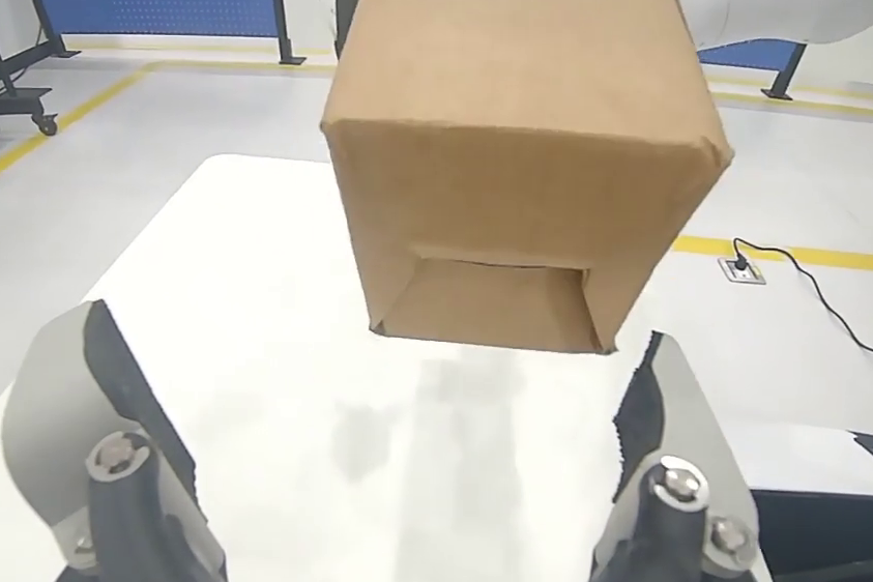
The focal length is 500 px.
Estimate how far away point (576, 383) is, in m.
0.445
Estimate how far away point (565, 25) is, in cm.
11.5
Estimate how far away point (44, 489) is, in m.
0.078
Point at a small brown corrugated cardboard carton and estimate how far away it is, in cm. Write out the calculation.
Pixel: (524, 132)
Edges: (330, 149), (731, 154)
Span in pixels = sqrt((731 - 330)^2 + (154 - 149)^2) = 401 px
Physical span: about 8.0 cm
Distance from the camera = focal length * physical span / span in pixels = 500 * 8.0 / 401 = 10.0 cm
